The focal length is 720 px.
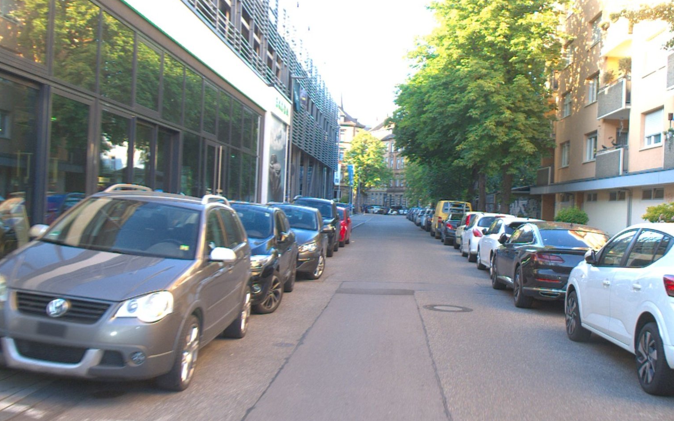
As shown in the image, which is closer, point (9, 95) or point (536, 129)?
point (536, 129)

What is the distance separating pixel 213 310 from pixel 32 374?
167 centimetres

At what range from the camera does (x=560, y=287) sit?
428 inches

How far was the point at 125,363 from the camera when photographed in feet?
17.2

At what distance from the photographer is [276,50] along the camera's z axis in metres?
30.8

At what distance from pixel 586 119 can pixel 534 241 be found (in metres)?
26.7

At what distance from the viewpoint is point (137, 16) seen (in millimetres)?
14299

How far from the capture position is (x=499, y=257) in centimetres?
1473

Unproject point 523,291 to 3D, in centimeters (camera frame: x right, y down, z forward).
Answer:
(302, 125, 1155)

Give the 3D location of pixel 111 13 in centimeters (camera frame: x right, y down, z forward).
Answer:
(-402, -335, 1285)

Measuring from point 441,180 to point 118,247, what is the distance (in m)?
56.7

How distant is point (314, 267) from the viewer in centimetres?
1506

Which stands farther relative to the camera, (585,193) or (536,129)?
(585,193)

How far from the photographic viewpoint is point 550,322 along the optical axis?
10.6 metres

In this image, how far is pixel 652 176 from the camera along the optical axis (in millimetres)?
24914

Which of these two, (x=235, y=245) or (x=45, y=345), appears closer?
(x=45, y=345)

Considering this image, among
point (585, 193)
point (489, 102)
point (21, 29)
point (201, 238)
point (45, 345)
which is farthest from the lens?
point (21, 29)

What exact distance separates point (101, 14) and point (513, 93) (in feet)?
75.7

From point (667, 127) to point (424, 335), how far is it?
20.3m

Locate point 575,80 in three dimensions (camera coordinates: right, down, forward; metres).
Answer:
(13.00, -6.75, 38.59)

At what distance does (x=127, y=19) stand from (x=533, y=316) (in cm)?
909

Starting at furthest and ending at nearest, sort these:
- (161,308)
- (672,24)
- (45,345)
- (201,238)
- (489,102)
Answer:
(489,102), (672,24), (201,238), (161,308), (45,345)

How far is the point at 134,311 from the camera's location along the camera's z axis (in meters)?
5.43
